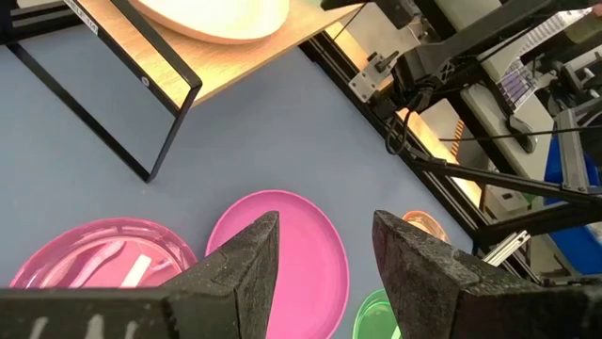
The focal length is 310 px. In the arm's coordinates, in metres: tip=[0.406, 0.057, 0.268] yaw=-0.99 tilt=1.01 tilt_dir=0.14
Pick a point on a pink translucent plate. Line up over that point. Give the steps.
Pink translucent plate: pixel (122, 252)
Spot straight below the gripper: (165, 303)
Offset right in the image: about -0.049 m
Offset up in the image: about 0.042 m
Image right, in the arm's axes = (cos(yaw), sin(yaw)) = (cos(-0.99), sin(-0.99)) = (0.549, -0.836)
Image up, in the arm's axes = (-sin(yaw), cos(yaw)) = (0.836, 0.549)
Move = offset right * image right + offset up * image up = -0.049 * (0.549, -0.836) + 0.042 * (0.836, 0.549) = (0.008, 0.064) m
Target = tip + move = (0.406, 0.057) + (0.008, 0.064) = (0.414, 0.121) m
Distance to move = sqrt(0.008^2 + 0.064^2) = 0.064 m
Lined up to begin with (within 0.02 m)? 0.064 >= 0.02, so no
